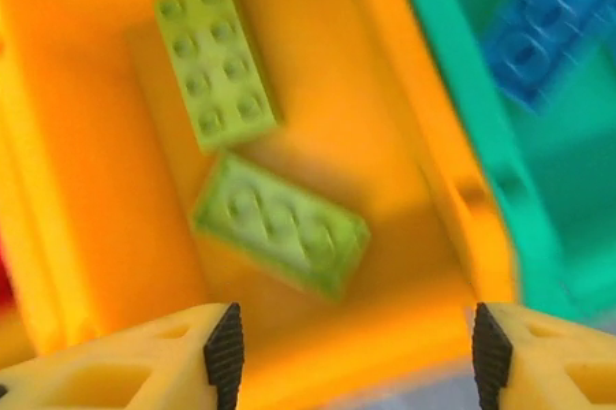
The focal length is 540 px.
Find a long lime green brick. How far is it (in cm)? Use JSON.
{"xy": [294, 233], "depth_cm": 20.7}
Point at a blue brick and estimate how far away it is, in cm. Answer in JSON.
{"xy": [552, 18], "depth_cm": 18.8}
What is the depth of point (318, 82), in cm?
22.3
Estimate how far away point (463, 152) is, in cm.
14.2
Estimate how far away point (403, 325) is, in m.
0.174
